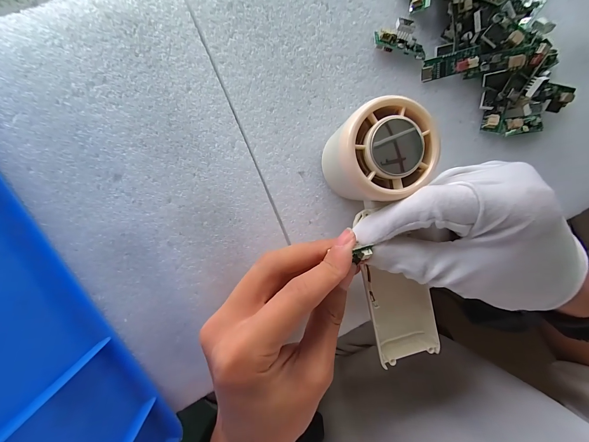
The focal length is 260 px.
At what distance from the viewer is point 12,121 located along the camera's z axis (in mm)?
158

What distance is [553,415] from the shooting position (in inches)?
7.21

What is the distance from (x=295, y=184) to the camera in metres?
0.18

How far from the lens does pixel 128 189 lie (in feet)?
0.55

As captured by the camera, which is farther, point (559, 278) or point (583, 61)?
point (583, 61)

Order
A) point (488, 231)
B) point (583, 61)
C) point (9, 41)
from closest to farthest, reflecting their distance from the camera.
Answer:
point (488, 231) < point (9, 41) < point (583, 61)

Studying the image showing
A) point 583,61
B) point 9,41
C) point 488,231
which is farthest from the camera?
point 583,61

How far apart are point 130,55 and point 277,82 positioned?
93 mm

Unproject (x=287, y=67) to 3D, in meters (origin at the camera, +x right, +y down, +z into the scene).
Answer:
(-0.005, -0.106, 0.178)

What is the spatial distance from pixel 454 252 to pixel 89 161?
0.23 metres

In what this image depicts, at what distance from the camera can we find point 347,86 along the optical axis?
186 mm

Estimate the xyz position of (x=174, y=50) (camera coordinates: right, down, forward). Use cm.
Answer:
(-7.7, -11.0, 16.7)

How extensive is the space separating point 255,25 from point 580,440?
0.34m

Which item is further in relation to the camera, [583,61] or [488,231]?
[583,61]

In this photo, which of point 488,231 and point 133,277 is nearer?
point 488,231

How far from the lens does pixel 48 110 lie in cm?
15.9

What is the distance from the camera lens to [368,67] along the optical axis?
7.36 inches

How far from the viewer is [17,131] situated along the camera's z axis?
0.16m

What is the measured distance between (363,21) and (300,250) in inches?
6.64

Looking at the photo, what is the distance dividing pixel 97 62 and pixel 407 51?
20.5cm

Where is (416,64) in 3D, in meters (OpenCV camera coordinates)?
(0.088, -0.114, 0.188)

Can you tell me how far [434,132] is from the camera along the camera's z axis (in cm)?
14.0

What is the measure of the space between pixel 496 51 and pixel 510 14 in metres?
0.02
